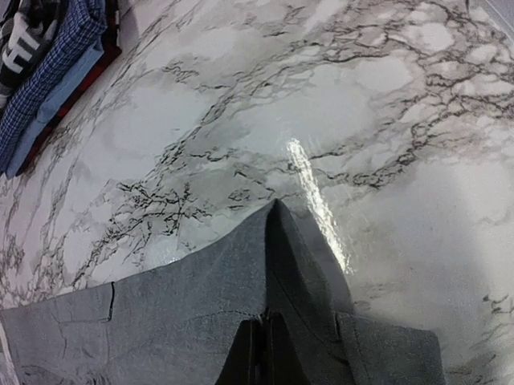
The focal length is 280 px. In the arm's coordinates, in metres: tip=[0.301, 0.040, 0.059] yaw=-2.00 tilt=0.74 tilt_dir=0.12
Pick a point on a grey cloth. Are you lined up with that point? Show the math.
Grey cloth: pixel (159, 326)
Spot straight below the gripper: (287, 305)
Gap right in the picture ≈ -0.096 m
Gap up in the picture ≈ -0.031 m
Picture right, in the arm's axes = (cos(yaw), sin(yaw)) = (cos(-2.00), sin(-2.00)) = (-0.416, -0.909)
Picture up, in the arm's axes = (-sin(yaw), cos(yaw)) = (0.909, -0.416)
Move = gap right × picture right + gap up × picture up = -0.096 × (-0.416, -0.909) + (-0.031) × (0.909, -0.416) = (0.012, 0.100) m
Target = tip + move = (0.301, 0.040) + (0.012, 0.100) = (0.313, 0.140) m
Length of the move = √(0.012² + 0.100²) = 0.101 m
Lined up (within 0.02 m)? 0.101 ≥ 0.02, so no
